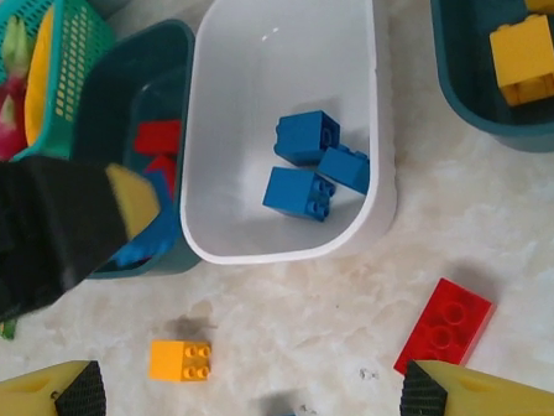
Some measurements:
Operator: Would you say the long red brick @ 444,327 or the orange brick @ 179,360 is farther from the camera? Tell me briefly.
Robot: the orange brick
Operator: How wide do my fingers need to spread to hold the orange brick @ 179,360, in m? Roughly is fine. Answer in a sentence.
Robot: It's about 0.03 metres across.
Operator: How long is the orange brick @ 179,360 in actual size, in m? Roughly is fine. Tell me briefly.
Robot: Best guess, 0.05 metres.
